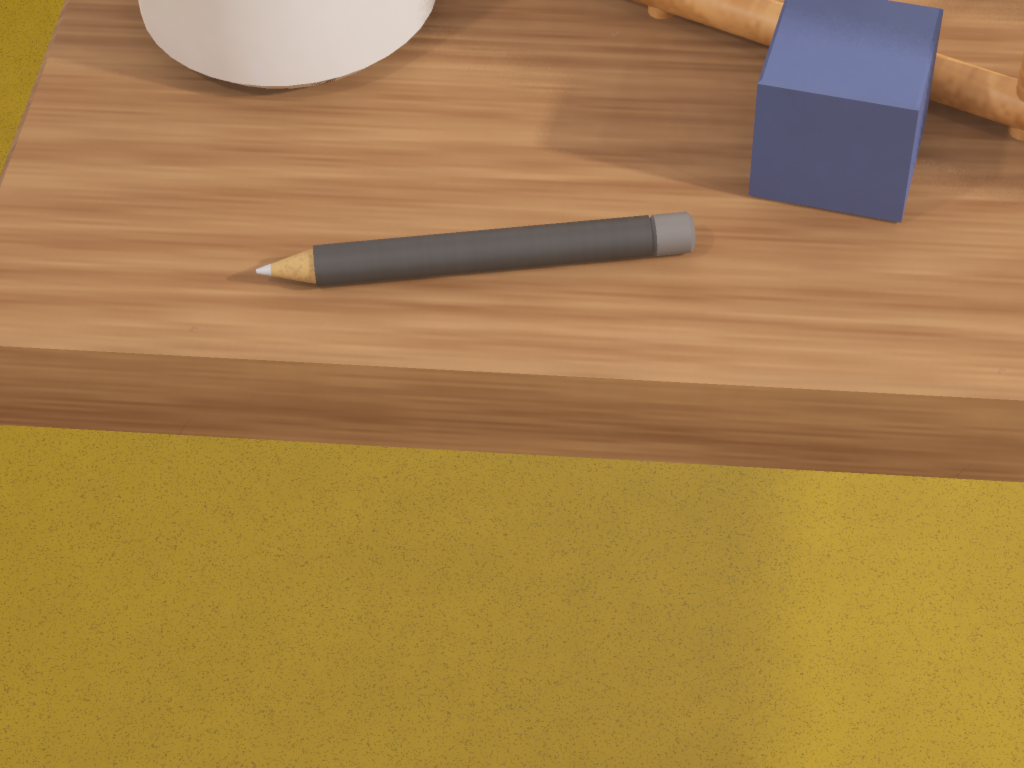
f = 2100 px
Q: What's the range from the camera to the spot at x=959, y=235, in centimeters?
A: 44.8cm
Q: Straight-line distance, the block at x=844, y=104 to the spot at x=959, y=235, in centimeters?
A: 4.2cm
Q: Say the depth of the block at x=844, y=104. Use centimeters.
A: 43.0cm
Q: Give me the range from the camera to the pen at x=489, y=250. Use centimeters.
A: 43.8cm
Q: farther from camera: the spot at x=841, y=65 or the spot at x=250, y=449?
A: The spot at x=250, y=449
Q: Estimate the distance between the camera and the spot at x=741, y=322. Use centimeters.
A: 43.3cm
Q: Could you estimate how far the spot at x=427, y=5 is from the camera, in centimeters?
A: 49.0cm
